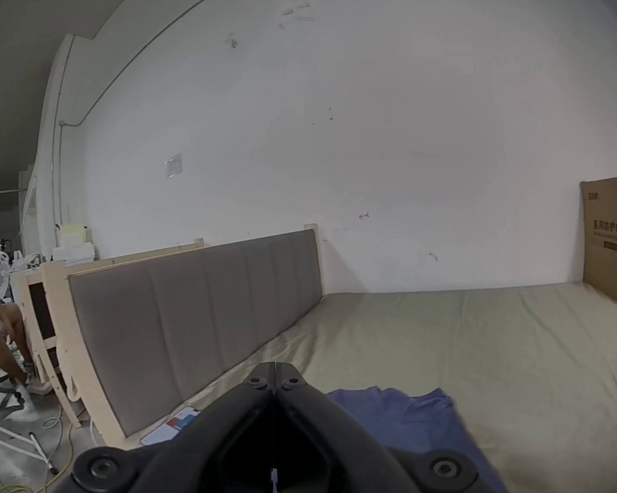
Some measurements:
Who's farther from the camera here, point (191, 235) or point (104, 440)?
Point (191, 235)
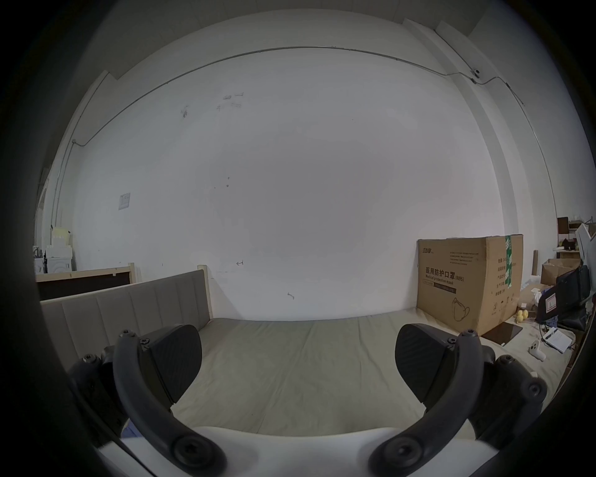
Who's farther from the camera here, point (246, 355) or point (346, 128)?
Point (346, 128)
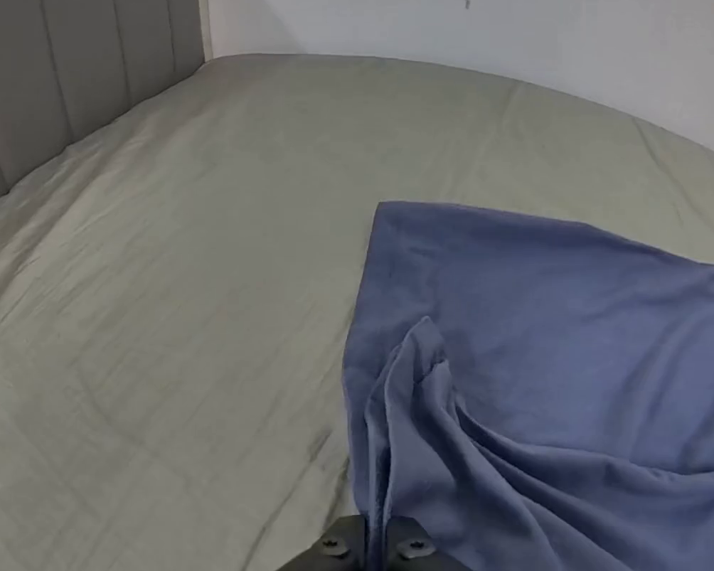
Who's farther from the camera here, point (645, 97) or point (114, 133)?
Point (645, 97)
